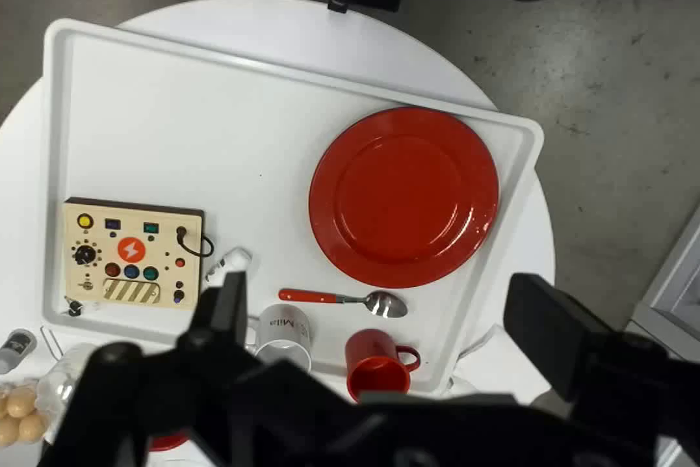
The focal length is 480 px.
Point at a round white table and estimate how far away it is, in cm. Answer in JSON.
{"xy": [4, 226], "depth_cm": 70.5}
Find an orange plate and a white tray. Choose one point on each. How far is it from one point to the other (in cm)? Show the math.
Orange plate: at (405, 197), depth ≈ 66.4 cm
White tray: at (174, 142), depth ≈ 65.2 cm
Difference across the image ≈ 32.7 cm
Depth difference = 66.4 - 65.2 = 1.2 cm
Straight-line distance = √(difference across the image² + depth difference²) = √(32.7² + 1.2²) = 32.7 cm
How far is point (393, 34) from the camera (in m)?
0.60
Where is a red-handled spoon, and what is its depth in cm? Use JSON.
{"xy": [311, 296], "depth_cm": 72.4}
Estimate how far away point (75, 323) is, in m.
0.75
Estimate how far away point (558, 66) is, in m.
1.31
